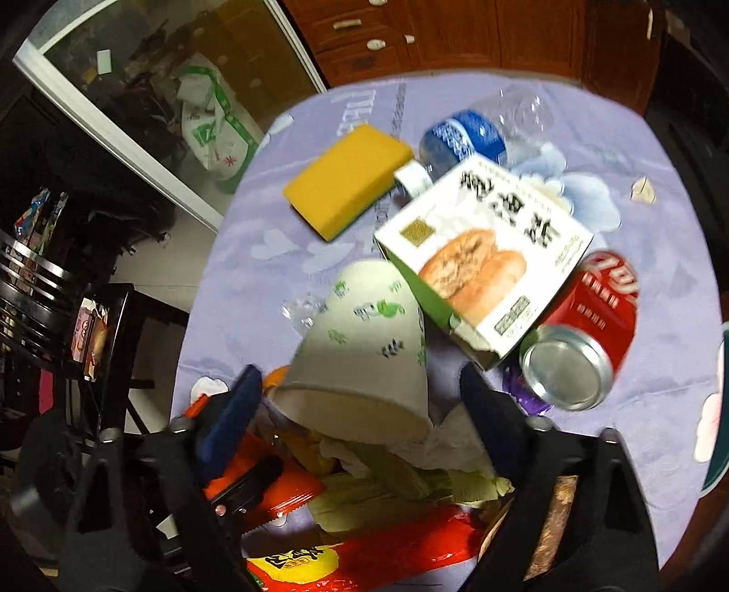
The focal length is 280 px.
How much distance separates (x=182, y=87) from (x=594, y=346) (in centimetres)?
116.9

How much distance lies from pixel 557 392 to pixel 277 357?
0.207 meters

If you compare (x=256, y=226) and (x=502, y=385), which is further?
(x=256, y=226)

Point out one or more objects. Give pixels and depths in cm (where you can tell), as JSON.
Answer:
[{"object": "dark chair", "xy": [59, 301]}, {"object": "red can", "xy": [588, 328], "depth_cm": 9.4}, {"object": "white paper cup", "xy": [365, 346], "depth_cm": 10.9}, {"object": "food box", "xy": [483, 260], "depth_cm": 13.3}, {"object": "plastic bottle", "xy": [469, 137], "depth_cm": 17.1}]

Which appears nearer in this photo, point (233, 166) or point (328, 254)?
point (328, 254)

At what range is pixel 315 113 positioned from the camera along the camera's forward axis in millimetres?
343

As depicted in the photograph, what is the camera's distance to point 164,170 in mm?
456

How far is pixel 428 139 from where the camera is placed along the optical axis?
19.0 cm

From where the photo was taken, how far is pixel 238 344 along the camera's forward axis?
9.66 inches

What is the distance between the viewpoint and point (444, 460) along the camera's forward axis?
122mm

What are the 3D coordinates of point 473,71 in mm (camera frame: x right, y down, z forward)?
(510, -996, 885)

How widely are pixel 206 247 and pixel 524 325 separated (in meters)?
1.249

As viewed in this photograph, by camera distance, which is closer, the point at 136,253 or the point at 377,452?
the point at 377,452

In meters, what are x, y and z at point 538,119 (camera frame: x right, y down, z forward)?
(0.152, -0.148, 0.168)

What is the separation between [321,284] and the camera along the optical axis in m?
0.237

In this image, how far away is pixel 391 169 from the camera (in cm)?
22.1

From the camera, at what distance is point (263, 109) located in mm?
1110

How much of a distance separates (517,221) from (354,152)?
0.164 m
